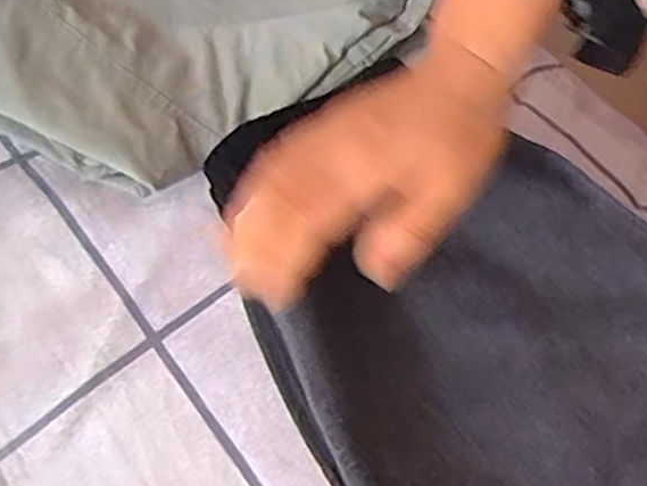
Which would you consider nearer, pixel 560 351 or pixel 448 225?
pixel 448 225

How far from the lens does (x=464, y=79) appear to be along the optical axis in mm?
306

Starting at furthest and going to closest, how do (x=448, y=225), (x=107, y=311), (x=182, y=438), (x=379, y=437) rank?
(x=107, y=311), (x=182, y=438), (x=379, y=437), (x=448, y=225)

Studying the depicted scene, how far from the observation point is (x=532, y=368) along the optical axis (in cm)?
38.2

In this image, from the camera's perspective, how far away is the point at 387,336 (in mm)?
383

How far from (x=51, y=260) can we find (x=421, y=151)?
0.813 feet

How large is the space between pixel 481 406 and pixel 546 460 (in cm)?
4.2

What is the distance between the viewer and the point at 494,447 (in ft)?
1.182

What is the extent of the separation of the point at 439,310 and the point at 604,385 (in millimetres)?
98

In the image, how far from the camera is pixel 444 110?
0.307m

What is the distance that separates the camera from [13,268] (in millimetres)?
454

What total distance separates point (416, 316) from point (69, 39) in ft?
0.906

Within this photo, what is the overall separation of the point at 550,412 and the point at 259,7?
332mm

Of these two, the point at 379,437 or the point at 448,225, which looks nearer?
the point at 448,225

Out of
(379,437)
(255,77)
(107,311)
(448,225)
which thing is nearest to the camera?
(448,225)

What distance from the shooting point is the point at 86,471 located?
393 mm

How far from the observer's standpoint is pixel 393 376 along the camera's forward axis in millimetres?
374

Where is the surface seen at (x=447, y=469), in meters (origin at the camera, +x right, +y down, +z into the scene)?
(0.062, 0.110, 0.351)

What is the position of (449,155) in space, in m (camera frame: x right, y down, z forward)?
(0.056, -0.038, 0.308)

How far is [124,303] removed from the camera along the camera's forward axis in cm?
43.7

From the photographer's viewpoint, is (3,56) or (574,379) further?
(3,56)

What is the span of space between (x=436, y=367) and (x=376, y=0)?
254mm

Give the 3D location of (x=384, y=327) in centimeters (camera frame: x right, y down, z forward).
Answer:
(3.4, 4.4, 38.5)
